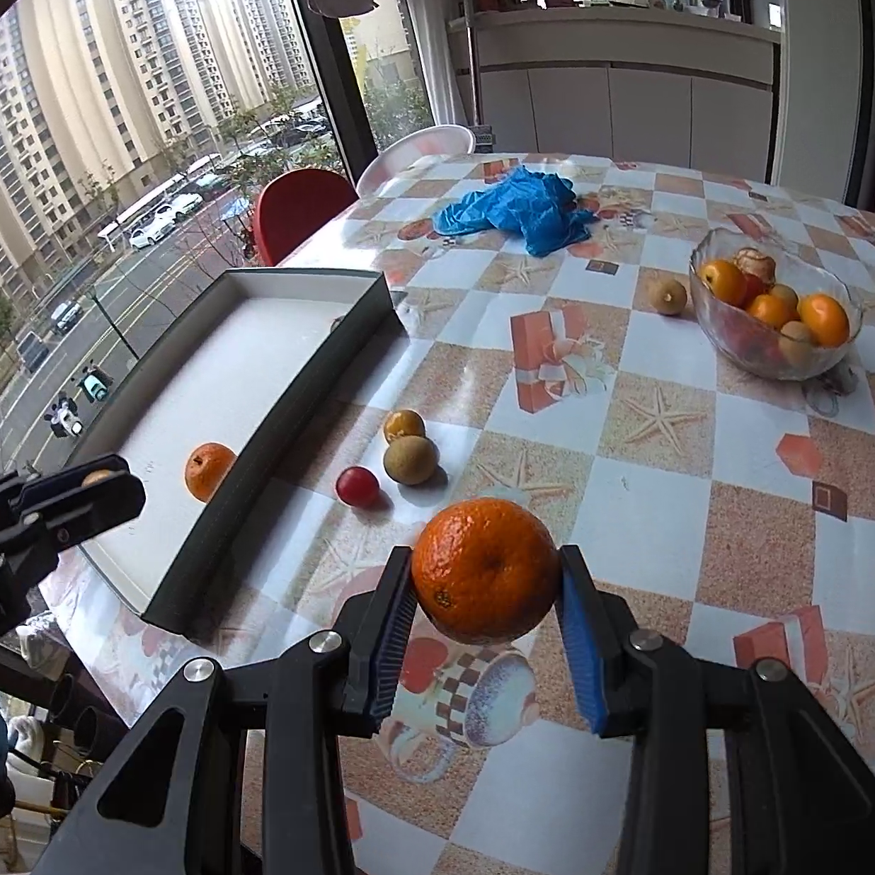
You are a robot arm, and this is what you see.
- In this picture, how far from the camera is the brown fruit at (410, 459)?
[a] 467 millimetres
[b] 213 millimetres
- b
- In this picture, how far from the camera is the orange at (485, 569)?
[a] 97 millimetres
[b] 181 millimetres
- a
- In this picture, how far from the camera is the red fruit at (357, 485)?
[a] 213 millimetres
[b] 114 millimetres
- a
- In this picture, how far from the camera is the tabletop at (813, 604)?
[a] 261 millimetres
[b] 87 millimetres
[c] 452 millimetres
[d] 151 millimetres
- d
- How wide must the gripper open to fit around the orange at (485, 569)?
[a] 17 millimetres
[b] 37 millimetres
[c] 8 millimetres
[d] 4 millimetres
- b
